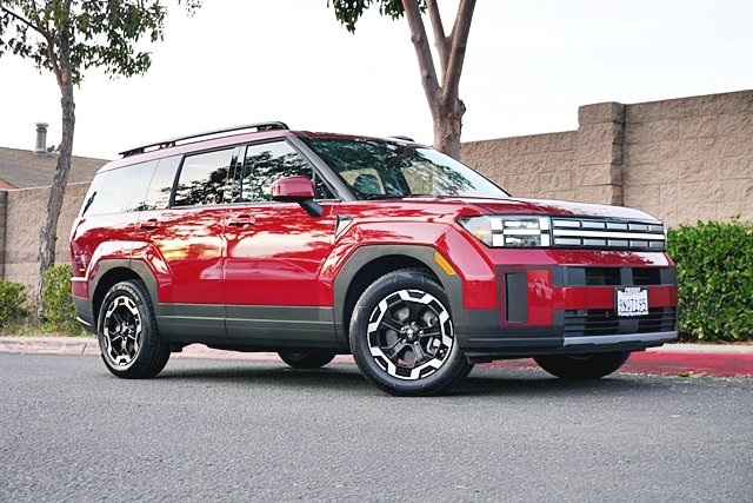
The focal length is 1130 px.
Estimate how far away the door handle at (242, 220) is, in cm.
749.5
